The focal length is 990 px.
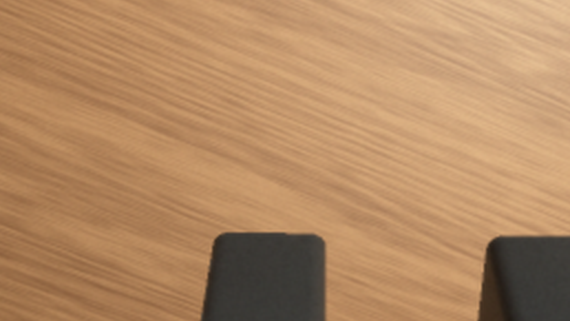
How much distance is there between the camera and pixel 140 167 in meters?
0.235

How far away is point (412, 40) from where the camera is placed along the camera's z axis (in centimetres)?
24.4

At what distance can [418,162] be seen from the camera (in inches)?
9.53

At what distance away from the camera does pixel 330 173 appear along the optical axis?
0.240 m

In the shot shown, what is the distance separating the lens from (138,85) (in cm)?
23.6

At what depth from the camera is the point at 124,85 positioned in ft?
0.774
